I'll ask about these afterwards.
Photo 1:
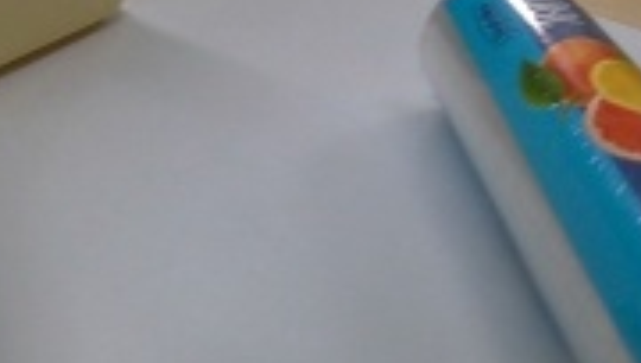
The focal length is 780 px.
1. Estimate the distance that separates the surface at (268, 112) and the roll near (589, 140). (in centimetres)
Somewhere around 13.7 centimetres.
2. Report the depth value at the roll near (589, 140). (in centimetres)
20.8 centimetres, roughly.
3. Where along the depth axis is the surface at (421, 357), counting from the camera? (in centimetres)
Roughly 21.8 centimetres from the viewpoint.
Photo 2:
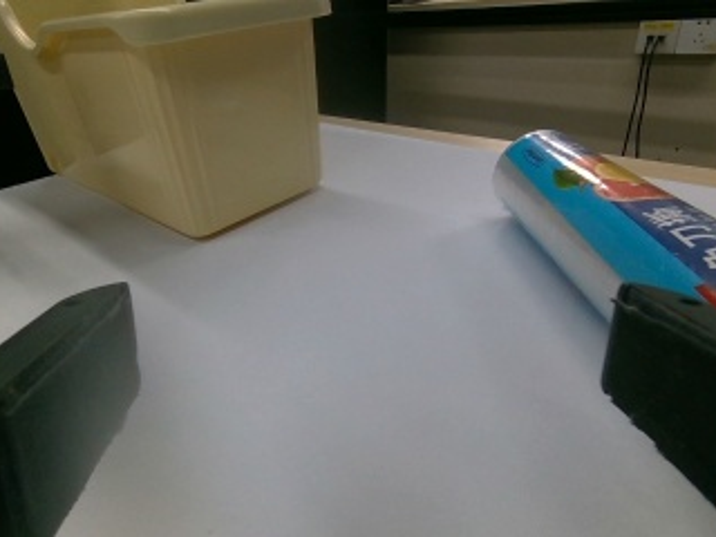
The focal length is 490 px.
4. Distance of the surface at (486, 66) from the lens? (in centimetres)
Approximately 151.0 centimetres.
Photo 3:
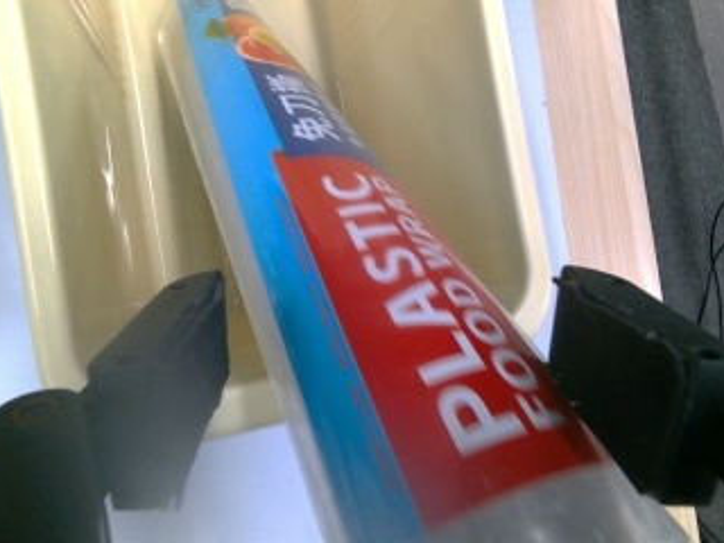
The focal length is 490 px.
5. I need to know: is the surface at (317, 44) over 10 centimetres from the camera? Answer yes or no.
Yes.
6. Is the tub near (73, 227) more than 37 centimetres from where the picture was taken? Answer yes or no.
No.
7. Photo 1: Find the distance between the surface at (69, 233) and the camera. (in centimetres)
25.0 centimetres or so.
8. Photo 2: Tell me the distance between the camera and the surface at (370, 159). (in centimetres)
About 47.8 centimetres from the camera.
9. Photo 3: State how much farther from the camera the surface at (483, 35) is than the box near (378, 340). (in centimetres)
9.5 centimetres, approximately.
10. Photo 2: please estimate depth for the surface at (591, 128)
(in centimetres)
141.2 centimetres, roughly.
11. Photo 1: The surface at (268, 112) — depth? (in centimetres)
That's 31.0 centimetres.
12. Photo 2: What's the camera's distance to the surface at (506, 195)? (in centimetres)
The depth is 31.7 centimetres.
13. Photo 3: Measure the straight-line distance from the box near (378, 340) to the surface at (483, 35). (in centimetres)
About 14.4 centimetres, straight-line.
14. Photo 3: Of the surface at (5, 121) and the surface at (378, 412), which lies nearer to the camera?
Looks like the surface at (378, 412).
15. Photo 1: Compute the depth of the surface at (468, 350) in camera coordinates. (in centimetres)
Roughly 22.1 centimetres from the viewpoint.
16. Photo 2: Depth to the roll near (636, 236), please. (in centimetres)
The camera is 20.9 centimetres from the roll near (636, 236).
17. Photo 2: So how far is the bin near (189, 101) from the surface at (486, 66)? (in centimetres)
Close to 140.5 centimetres.
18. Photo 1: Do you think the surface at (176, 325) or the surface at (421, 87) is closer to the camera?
The surface at (176, 325), I think.
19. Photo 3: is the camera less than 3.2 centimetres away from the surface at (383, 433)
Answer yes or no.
No.
